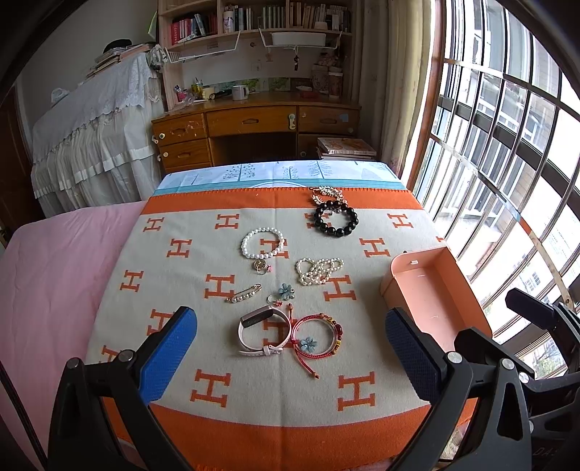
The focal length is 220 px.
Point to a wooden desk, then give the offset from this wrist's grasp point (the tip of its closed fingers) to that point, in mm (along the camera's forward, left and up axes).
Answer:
[253, 123], offset (915, 186, 687)

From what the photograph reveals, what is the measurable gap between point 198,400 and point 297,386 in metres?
0.121

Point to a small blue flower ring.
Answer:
(285, 292)

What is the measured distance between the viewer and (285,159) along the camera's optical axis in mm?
1338

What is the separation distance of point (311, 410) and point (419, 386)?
186mm

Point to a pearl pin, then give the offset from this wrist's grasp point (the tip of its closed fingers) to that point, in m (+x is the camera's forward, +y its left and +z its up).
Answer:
[244,294], offset (0.174, 0.061, -0.033)

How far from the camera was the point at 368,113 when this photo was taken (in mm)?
980

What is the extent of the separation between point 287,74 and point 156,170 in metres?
1.117

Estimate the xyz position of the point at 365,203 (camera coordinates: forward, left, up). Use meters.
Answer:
(0.454, -0.164, 0.091)

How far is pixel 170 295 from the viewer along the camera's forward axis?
0.302m

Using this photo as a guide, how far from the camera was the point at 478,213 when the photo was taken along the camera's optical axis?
4.139 feet

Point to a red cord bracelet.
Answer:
[317,334]

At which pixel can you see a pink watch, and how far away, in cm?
(264,332), 26.8 cm

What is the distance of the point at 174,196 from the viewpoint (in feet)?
1.596

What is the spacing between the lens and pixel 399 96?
1.988 feet

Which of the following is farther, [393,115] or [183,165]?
[183,165]

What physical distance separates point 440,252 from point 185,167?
135.0cm

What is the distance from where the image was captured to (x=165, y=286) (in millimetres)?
313

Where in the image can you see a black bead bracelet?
(335,219)

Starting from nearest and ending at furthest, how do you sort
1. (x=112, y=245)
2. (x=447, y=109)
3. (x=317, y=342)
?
(x=317, y=342), (x=112, y=245), (x=447, y=109)

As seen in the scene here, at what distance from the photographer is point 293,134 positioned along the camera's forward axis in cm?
118.8

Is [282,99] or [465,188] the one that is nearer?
[465,188]

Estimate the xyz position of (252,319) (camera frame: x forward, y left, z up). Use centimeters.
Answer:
(26.3, 4.5, -9.1)
